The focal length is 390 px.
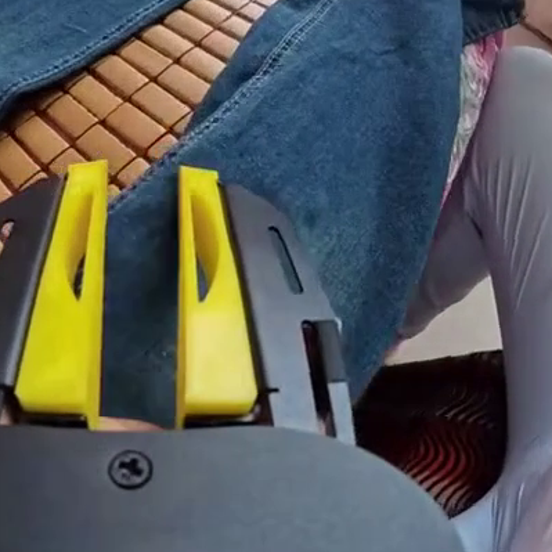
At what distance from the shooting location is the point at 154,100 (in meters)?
0.220

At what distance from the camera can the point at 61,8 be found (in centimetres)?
22.6

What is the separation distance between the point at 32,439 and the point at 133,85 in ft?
0.770

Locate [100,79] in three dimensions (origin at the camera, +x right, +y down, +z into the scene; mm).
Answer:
(-114, -130, 218)

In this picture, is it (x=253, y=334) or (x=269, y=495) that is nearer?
(x=269, y=495)

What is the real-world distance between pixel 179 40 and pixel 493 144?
30.4 centimetres

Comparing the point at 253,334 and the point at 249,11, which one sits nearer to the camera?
the point at 253,334

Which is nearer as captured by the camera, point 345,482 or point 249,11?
point 345,482

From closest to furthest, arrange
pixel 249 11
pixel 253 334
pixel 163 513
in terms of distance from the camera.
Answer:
pixel 163 513 < pixel 253 334 < pixel 249 11

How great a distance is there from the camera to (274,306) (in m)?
0.086

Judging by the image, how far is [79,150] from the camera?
0.201m

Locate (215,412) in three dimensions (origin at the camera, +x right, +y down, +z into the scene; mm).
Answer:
(-10, 25, 70)

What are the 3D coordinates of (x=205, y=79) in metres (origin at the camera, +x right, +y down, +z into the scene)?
(-0.042, -0.128, 0.231)

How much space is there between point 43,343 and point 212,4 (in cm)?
29.3

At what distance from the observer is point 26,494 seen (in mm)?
44

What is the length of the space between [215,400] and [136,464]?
1.9 cm

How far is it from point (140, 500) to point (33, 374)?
0.031 metres

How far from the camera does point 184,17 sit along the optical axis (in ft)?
0.805

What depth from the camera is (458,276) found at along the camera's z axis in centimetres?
50.5

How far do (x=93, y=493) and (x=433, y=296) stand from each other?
56.9 centimetres

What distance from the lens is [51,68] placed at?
0.208m

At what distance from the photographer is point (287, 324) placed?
84 millimetres

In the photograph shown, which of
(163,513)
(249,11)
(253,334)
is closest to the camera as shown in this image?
(163,513)
